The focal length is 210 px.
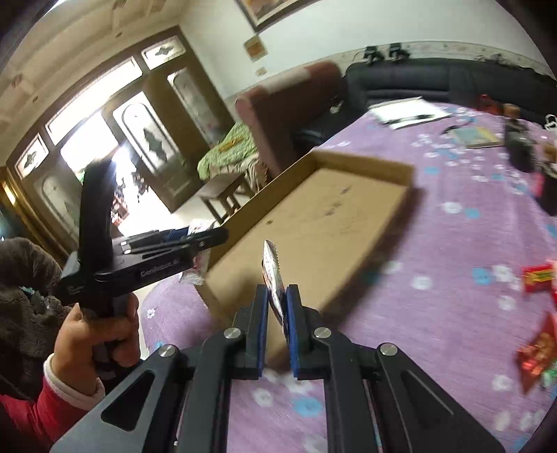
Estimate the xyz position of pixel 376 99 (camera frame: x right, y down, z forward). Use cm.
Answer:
(68.7, -93.3, 115.1)

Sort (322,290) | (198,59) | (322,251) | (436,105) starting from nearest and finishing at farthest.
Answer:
(322,290), (322,251), (436,105), (198,59)

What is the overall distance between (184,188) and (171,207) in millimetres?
331

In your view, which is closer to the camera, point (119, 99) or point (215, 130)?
point (119, 99)

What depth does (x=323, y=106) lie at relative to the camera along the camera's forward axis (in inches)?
54.69

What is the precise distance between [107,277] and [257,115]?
1.28m

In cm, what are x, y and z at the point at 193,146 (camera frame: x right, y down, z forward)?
(-124.0, -130.1, 281.7)

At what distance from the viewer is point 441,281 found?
16.2cm

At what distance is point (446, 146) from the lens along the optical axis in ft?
0.94

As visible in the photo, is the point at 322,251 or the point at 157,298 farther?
the point at 157,298

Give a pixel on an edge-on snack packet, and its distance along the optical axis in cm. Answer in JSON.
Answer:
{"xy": [272, 275], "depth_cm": 12.4}

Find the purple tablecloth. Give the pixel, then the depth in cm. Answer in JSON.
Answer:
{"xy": [435, 314], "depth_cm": 14.5}

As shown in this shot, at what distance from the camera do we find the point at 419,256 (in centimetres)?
19.2

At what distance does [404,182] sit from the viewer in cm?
26.3

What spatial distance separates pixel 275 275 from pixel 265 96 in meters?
1.33

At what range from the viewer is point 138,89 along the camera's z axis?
1.94 metres

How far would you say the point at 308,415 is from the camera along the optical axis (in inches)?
5.12

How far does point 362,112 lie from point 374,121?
106.8cm

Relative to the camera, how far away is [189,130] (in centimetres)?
268.3
